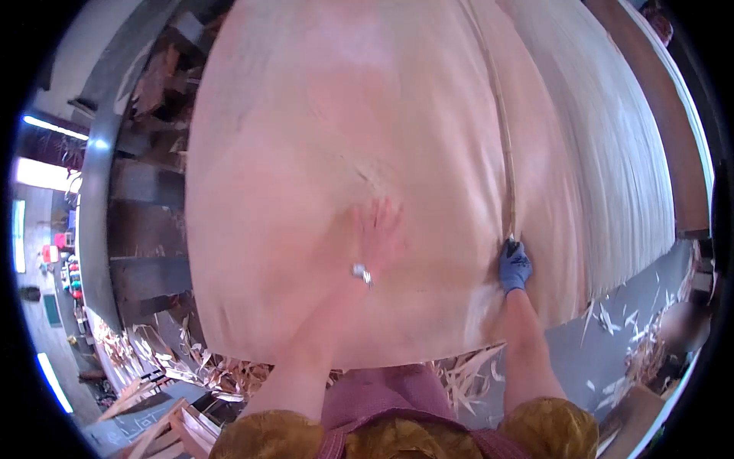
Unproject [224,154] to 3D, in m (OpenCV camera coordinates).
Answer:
(-0.462, -0.205, 0.615)

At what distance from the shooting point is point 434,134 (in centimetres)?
54.0

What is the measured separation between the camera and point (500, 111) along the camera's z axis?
55.7 centimetres

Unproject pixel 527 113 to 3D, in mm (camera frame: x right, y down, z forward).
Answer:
(491, -338, 564)

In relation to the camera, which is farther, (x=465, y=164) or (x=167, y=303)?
(x=167, y=303)

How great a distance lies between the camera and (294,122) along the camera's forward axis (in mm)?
593

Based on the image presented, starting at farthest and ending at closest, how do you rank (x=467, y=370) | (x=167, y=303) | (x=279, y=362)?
(x=167, y=303), (x=467, y=370), (x=279, y=362)

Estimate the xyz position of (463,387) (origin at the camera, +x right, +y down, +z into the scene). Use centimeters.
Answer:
(53.3, 96.9, 103.2)

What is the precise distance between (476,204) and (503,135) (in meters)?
0.226

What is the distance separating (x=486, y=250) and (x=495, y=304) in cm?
16.8

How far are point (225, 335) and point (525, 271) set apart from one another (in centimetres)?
91.2

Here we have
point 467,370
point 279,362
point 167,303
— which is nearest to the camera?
point 279,362

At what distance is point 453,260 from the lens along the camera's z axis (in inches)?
21.17

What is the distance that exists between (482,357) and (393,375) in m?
0.747

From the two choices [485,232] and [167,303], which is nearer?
[485,232]

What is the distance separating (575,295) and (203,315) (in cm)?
124.7

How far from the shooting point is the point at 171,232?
4.207 ft

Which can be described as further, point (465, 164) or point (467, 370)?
point (467, 370)

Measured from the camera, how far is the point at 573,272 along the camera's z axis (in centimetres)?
51.4

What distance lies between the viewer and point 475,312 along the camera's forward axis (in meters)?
0.554

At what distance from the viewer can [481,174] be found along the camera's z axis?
0.555m

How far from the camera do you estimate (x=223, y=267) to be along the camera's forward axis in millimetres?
590

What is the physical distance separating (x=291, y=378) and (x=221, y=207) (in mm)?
536
